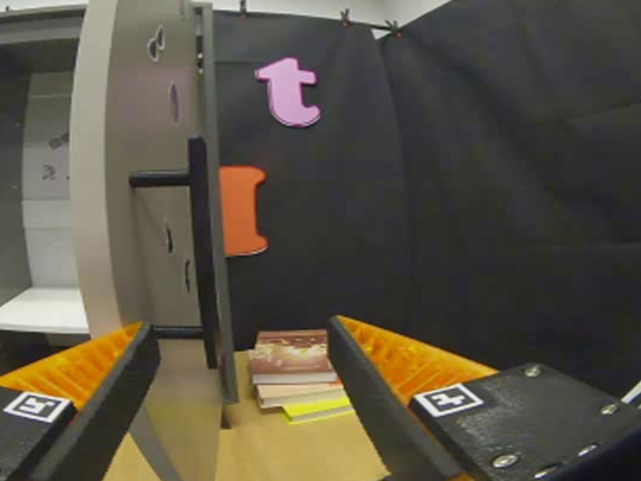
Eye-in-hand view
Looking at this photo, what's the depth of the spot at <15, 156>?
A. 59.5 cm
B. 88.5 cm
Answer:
A
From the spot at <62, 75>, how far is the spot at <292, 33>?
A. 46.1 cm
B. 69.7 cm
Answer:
B
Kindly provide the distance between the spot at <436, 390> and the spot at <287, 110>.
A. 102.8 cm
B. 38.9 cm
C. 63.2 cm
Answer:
A
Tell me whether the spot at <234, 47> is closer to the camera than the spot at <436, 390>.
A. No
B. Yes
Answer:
A
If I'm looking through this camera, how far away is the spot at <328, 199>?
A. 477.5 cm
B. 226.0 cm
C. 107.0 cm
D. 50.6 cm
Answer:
C
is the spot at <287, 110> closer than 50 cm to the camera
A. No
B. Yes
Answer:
A
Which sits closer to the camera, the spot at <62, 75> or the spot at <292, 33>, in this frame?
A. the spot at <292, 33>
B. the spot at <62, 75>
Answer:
B
